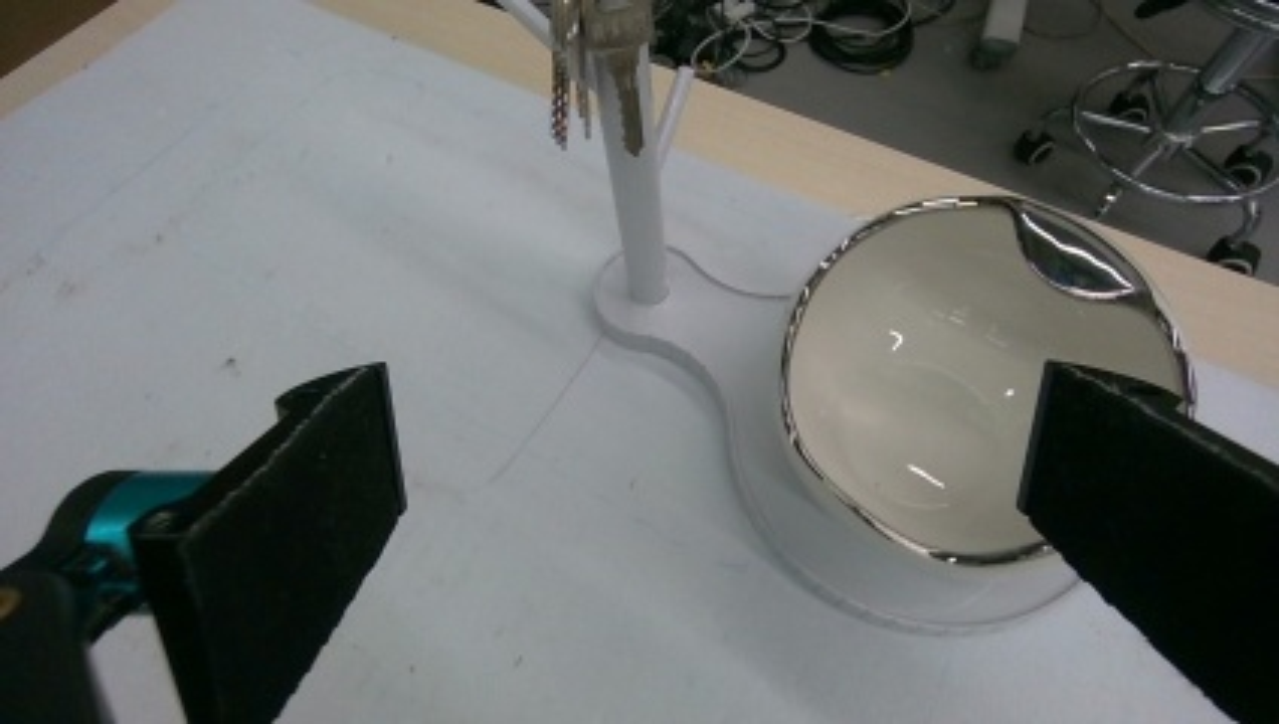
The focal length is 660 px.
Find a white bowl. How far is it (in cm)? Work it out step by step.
Position in the image: (975, 288)
Edge pixels: (834, 589), (1076, 224)
Span in pixels = √((1076 − 834)² + (589 − 224)²) = 438 px
True span ≈ 15.8 cm
Distance from the camera = focal length × true span ÷ span in pixels = 660 × 15.8 ÷ 438 = 23.8 cm
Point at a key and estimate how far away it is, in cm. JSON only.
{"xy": [619, 31], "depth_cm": 18.8}
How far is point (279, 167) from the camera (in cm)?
41.8
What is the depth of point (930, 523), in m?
0.26
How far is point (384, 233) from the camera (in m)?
0.39
